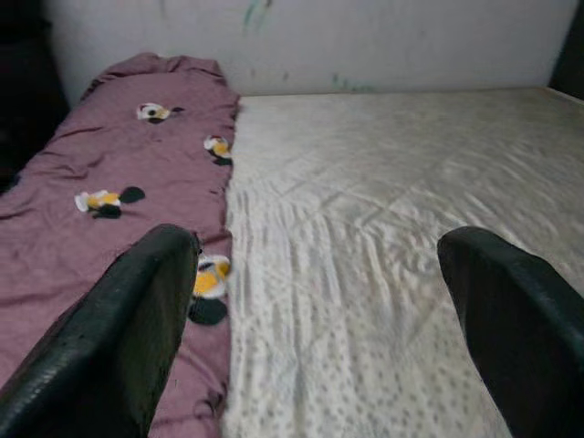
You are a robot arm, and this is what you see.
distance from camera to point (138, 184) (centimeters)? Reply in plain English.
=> In this image, the depth of point (138, 184) is roughly 79.6 centimeters.
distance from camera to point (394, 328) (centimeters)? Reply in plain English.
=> In this image, the depth of point (394, 328) is roughly 50.9 centimeters.
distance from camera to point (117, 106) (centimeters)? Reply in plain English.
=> In this image, the depth of point (117, 106) is roughly 110.1 centimeters.
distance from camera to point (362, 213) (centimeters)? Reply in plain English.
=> In this image, the depth of point (362, 213) is roughly 74.3 centimeters.
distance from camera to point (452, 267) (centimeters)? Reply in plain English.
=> In this image, the depth of point (452, 267) is roughly 9.8 centimeters.
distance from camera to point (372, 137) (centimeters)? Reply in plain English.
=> In this image, the depth of point (372, 137) is roughly 106.0 centimeters.
